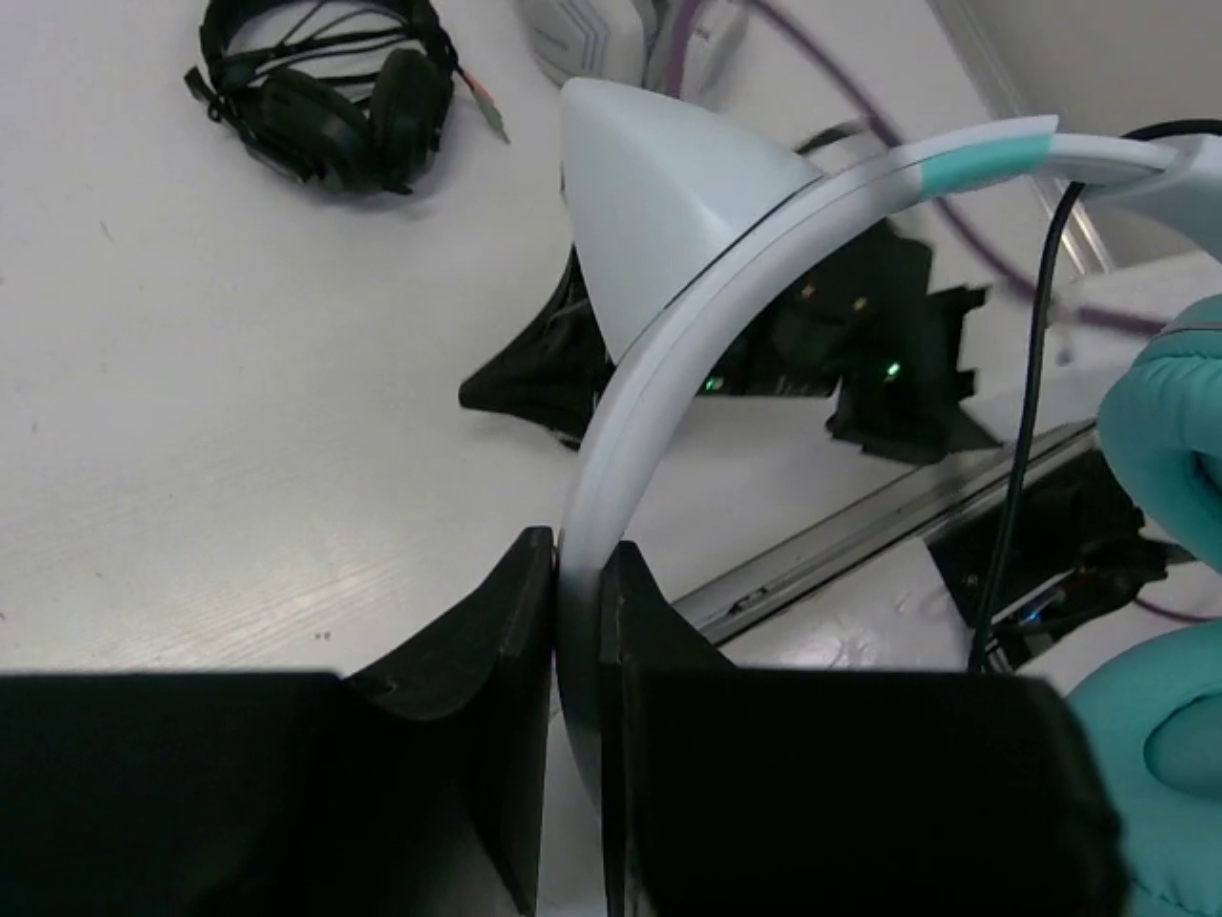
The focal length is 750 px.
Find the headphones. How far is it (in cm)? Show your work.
Pixel: (298, 125)
Endpoints: (195, 97), (451, 97)
Span in pixels = 451 - 195 = 256 px
Actual span ≈ 16.4 cm
Depth = focal length × actual span / span in pixels = 750 × 16.4 / 256 = 48.0 cm
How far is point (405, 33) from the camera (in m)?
0.511
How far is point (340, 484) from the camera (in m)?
0.482
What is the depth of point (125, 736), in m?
0.033
